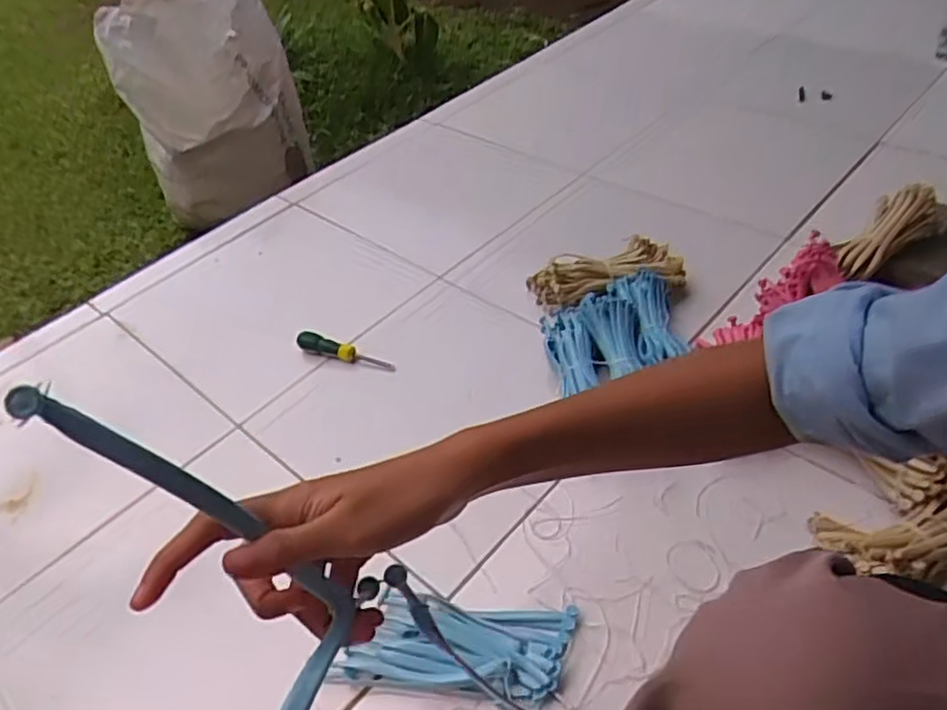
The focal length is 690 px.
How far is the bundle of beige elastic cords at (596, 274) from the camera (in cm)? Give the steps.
Opposite edges: (526, 286), (683, 259)
Physical size across the view ~ 23.8 cm
Size in the image = sqrt((683 - 526)**2 + (286 - 259)**2) = 159 px
Distance from the camera = focal length * physical size / size in the image = 690 * 23.8 / 159 = 103.3 cm
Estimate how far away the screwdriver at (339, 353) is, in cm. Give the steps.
Opposite edges: (296, 337), (395, 370)
Physical size across the view ~ 15.2 cm
Size in the image = sqrt((395 - 296)**2 + (370 - 337)**2) = 104 px
Distance from the camera = focal length * physical size / size in the image = 690 * 15.2 / 104 = 100.8 cm
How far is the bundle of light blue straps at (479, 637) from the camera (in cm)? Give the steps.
Opposite edges: (337, 654), (561, 685)
Physical size across the view ~ 22.4 cm
Size in the image = sqrt((561 - 337)**2 + (685 - 654)**2) = 226 px
Distance from the camera = focal length * physical size / size in the image = 690 * 22.4 / 226 = 68.4 cm
